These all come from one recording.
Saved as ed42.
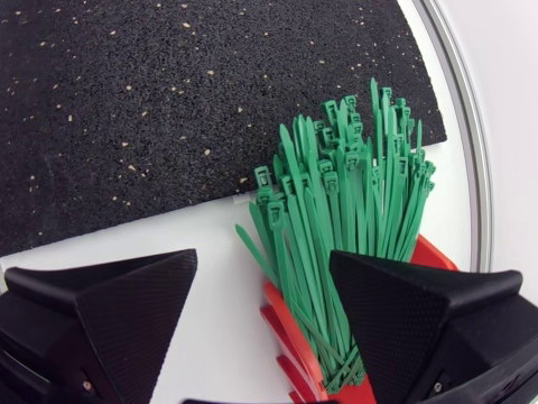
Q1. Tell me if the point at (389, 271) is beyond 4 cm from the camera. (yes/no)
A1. Yes

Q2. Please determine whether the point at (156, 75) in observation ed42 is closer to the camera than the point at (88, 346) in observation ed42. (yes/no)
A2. No

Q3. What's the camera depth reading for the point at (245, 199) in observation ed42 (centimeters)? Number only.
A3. 22.4

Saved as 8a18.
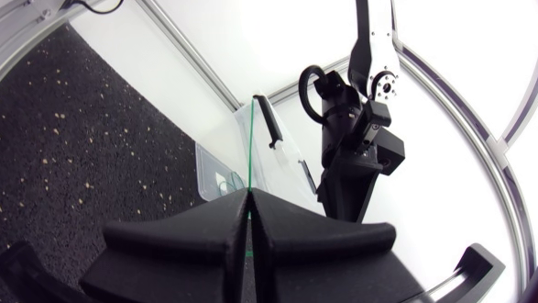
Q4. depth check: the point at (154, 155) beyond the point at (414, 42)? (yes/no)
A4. No

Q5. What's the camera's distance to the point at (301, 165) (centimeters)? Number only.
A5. 58.7

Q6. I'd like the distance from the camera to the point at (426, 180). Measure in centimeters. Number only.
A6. 50.4

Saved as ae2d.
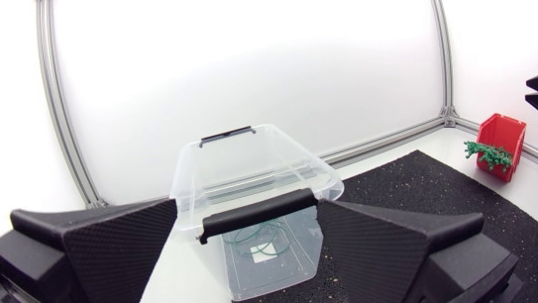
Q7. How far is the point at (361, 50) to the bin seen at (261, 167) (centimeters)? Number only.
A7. 45.8

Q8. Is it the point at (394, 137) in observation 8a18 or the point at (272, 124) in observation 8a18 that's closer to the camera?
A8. point at (394, 137) in observation 8a18

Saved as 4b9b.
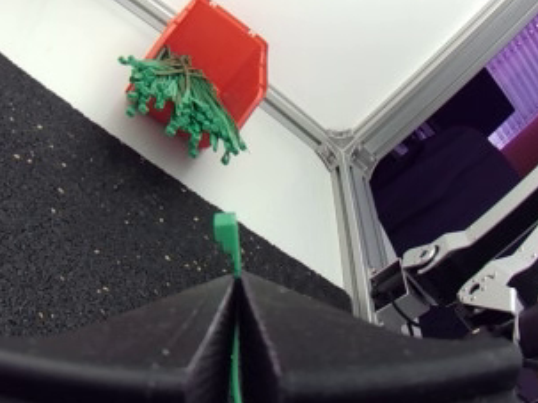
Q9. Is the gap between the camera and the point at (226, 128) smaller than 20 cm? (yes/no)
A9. No

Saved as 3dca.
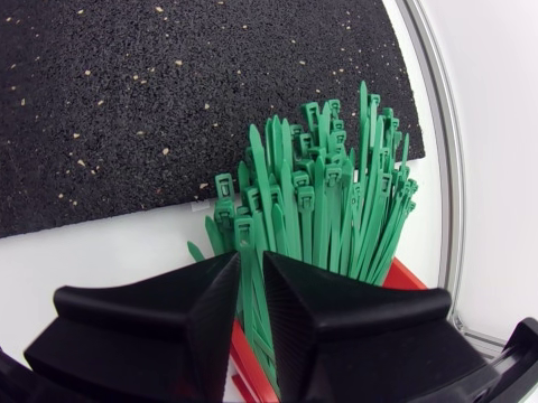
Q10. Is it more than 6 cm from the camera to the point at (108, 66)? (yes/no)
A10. Yes

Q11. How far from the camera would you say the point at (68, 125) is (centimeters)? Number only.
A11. 13.5

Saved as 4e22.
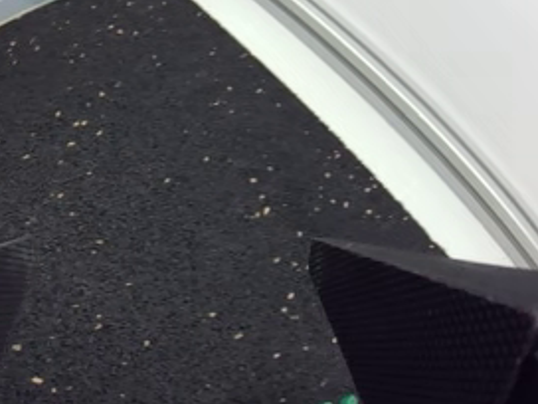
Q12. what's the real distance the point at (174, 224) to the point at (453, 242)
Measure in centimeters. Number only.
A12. 27.8

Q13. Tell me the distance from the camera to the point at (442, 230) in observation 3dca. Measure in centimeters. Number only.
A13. 38.1

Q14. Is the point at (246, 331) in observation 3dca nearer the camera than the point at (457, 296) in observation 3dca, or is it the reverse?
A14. point at (246, 331) in observation 3dca

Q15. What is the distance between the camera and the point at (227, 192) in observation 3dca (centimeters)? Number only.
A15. 12.4

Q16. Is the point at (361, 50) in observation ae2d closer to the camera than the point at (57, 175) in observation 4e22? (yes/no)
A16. No

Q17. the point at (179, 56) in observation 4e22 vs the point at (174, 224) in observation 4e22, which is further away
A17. point at (179, 56) in observation 4e22

